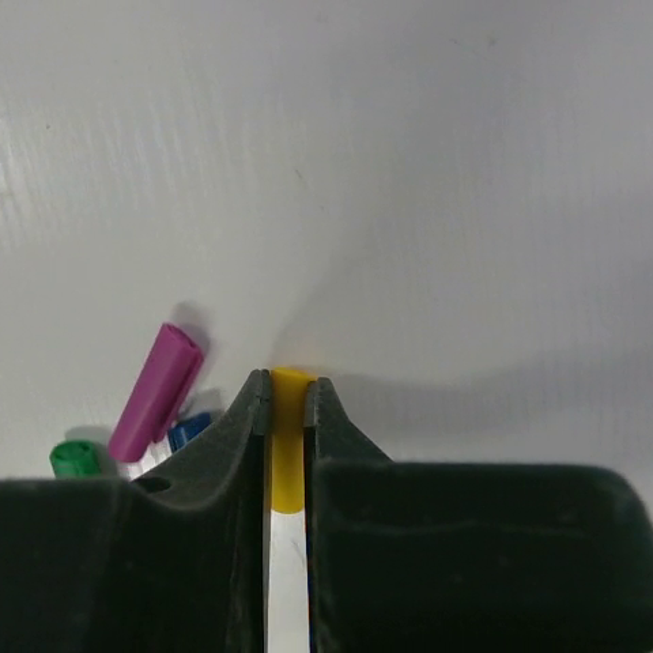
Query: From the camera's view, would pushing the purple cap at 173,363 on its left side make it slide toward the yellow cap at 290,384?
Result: yes
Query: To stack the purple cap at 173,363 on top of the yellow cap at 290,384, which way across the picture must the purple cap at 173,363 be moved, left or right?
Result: right
